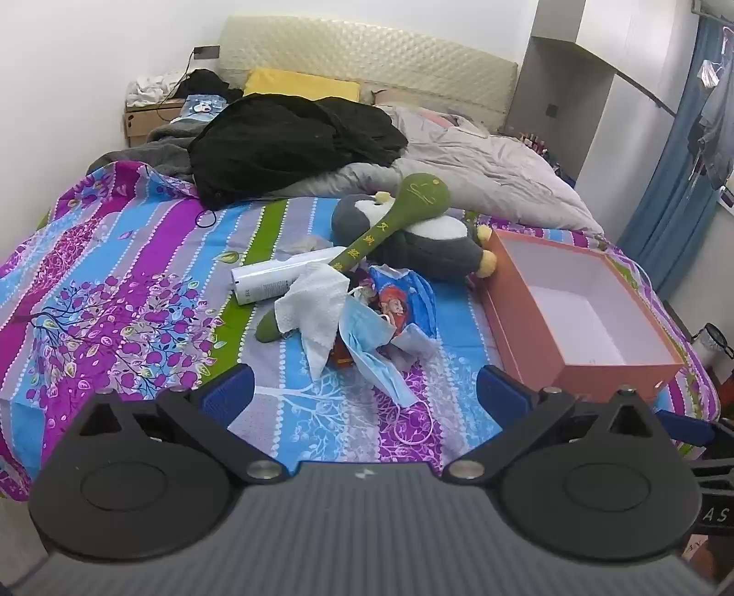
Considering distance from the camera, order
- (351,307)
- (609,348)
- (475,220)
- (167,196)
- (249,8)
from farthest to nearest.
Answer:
(249,8), (475,220), (167,196), (609,348), (351,307)

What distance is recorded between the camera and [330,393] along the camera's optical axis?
43.2 centimetres

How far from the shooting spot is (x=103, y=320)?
1.364 feet

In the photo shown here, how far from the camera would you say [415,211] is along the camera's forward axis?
24.09 inches

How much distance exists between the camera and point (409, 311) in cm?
49.1

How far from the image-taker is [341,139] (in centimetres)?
81.8

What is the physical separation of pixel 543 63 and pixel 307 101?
6.278ft

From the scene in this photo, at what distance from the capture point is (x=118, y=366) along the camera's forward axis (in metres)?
0.369

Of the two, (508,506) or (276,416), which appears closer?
(508,506)

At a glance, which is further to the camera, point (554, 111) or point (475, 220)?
point (554, 111)

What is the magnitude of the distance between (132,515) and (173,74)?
2.221 meters

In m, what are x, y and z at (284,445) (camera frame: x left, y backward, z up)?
(0.093, -0.357, -0.179)

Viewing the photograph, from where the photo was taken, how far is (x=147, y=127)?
4.812ft

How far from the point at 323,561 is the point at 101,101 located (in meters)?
2.000

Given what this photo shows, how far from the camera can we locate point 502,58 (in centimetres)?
170.4

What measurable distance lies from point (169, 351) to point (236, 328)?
0.352ft

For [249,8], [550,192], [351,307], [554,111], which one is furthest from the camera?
[554,111]

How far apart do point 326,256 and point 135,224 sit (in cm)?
44.7

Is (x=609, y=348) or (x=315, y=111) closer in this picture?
(x=609, y=348)

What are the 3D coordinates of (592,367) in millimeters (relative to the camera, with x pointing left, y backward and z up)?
(-292, -364, -102)

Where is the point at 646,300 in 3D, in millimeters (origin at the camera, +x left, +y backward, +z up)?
(-835, -768, -35)

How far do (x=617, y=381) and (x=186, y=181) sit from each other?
39.90 inches

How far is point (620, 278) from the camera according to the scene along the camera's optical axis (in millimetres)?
590
